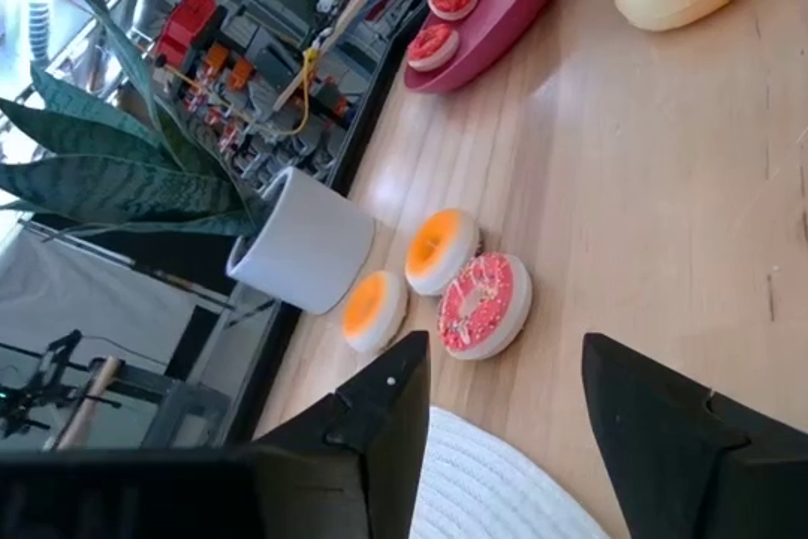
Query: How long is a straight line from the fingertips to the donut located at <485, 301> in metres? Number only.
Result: 0.09
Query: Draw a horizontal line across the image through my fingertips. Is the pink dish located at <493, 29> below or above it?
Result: above
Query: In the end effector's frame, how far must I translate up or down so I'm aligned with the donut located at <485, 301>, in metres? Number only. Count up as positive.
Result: -0.02
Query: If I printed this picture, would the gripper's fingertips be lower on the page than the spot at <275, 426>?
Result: no
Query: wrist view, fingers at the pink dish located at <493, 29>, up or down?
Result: up
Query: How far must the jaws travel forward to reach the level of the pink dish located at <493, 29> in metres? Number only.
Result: 0.26
